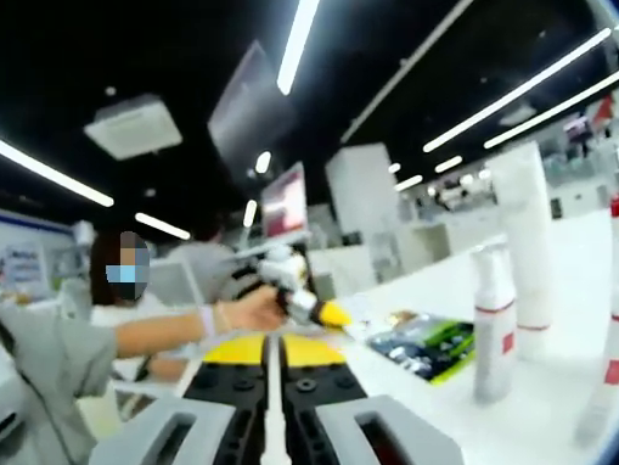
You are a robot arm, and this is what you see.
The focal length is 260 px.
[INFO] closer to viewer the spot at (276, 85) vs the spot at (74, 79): The spot at (276, 85)
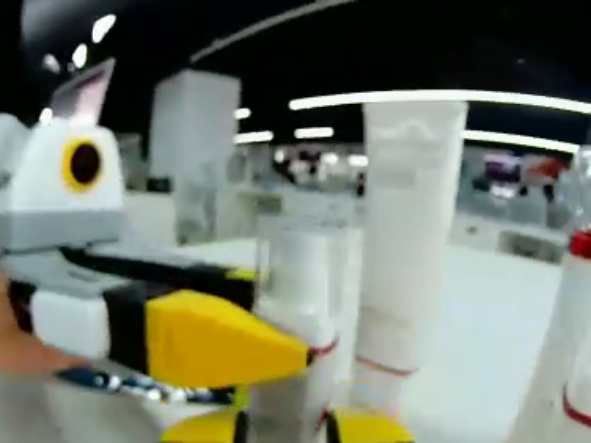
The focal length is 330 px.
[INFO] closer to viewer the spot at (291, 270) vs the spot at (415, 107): The spot at (291, 270)
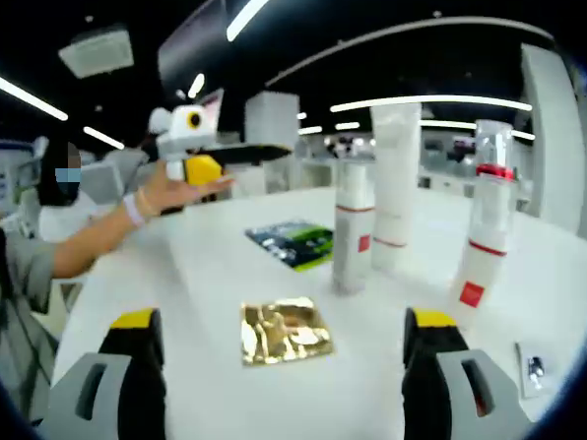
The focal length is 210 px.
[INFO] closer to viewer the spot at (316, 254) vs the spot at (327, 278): The spot at (327, 278)
